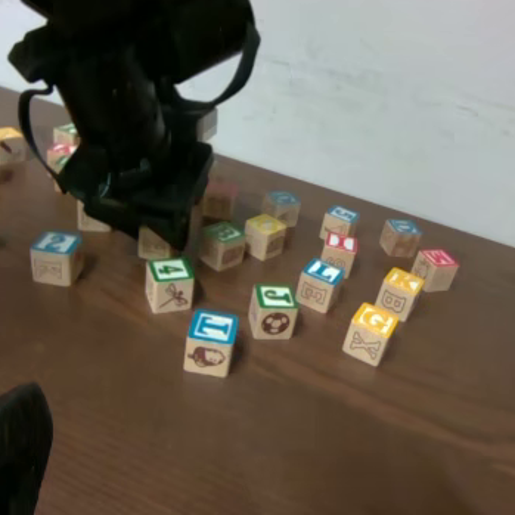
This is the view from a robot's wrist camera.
1. If you flipped this picture across its vertical axis, on which side of the blue-edged cube at <211, 332> would the yellow-faced cube at <372, 325> be: left or right?
Left
2. Could the gripper sweep through the whole left half of the photo and hit the yellow-faced cube at <372, 325>?
No
